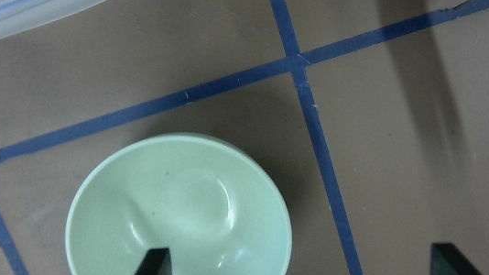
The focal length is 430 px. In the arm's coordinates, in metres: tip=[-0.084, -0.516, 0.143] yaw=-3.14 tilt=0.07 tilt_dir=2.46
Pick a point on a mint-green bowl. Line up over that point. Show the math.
Mint-green bowl: pixel (186, 192)
Where the gripper would land: (272, 149)
Error right in the picture: about -0.062 m
Error up in the picture: about -0.028 m
Picture right, in the arm's axes = (cos(yaw), sin(yaw)) = (cos(-3.14), sin(-3.14)) = (-1.000, -0.002)
Picture up, in the arm's axes = (-sin(yaw), cos(yaw)) = (0.002, -1.000)
Move = error right * picture right + error up * picture up = -0.062 * (-1.000, -0.002) + (-0.028) * (0.002, -1.000) = (0.062, 0.028) m
New position = tip + move = (-0.084, -0.516) + (0.062, 0.028) = (-0.022, -0.488) m
Distance to move = sqrt(0.062^2 + 0.028^2) = 0.068 m
Already lined up (within 0.02 m)? 0.068 >= 0.02, so no
